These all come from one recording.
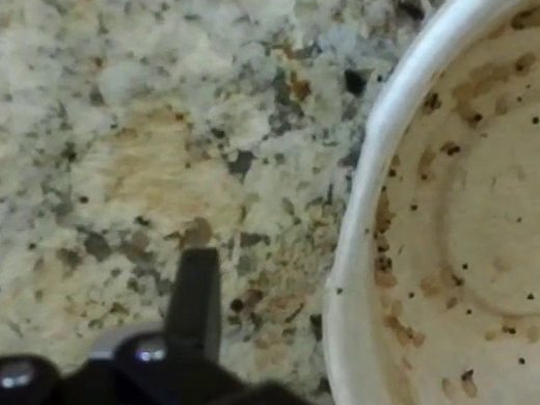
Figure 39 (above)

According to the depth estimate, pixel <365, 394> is twenty-one centimetres from the camera.
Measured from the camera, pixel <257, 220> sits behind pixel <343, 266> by five centimetres.
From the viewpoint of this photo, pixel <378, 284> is twenty-five centimetres away.
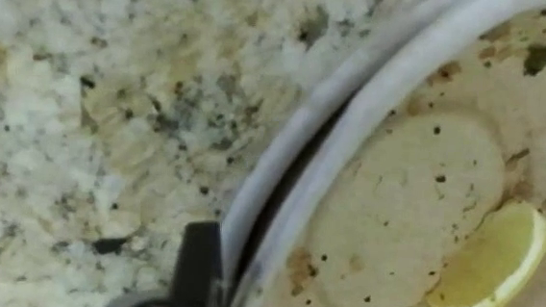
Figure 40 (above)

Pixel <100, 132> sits twenty-one centimetres from the camera.
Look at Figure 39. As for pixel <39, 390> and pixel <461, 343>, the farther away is pixel <461, 343>.
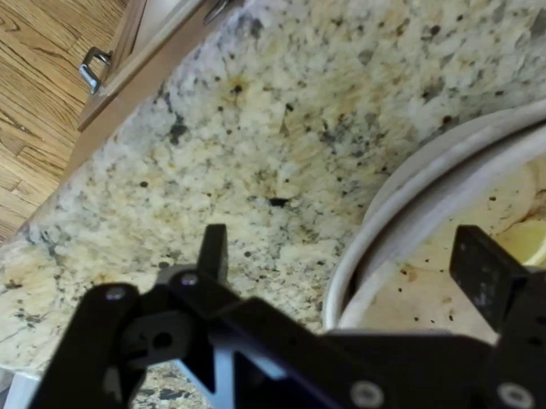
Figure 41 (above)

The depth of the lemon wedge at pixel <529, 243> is twenty-six centimetres.
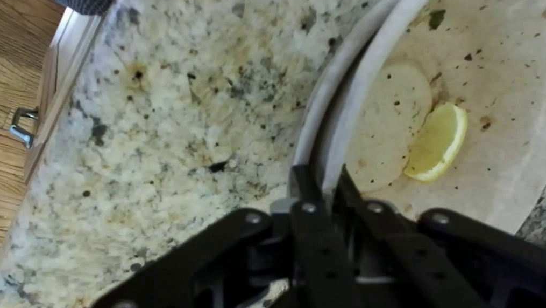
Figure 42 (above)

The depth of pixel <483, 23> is twenty-three centimetres.
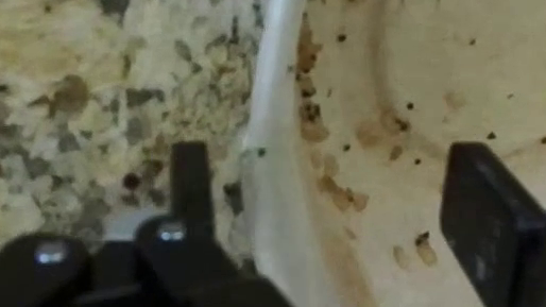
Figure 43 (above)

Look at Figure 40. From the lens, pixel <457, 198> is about twenty-seven centimetres away.
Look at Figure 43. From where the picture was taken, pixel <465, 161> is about sixteen centimetres away.
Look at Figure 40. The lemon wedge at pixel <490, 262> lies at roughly twenty-seven centimetres from the camera.
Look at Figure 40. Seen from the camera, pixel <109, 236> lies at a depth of twenty-three centimetres.
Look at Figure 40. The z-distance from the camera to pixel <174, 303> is twelve centimetres.
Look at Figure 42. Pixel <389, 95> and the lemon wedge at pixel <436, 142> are five centimetres apart.
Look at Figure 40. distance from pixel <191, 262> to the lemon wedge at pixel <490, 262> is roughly seventeen centimetres
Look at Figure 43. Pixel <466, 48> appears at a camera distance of twenty-three centimetres.
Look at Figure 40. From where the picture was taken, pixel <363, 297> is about twenty-seven centimetres away.
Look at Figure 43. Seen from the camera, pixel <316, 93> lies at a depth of twenty-two centimetres.
